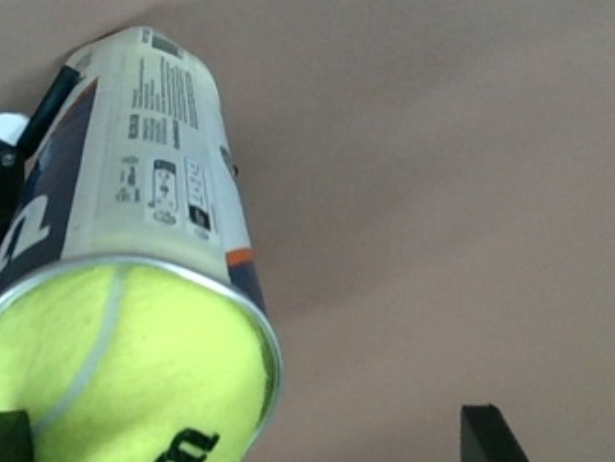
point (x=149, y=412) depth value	6.2 inches
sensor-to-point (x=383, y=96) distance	14.6 inches
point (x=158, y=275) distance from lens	6.0 inches
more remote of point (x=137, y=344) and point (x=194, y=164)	Point (x=194, y=164)
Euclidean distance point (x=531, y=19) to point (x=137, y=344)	11.4 inches
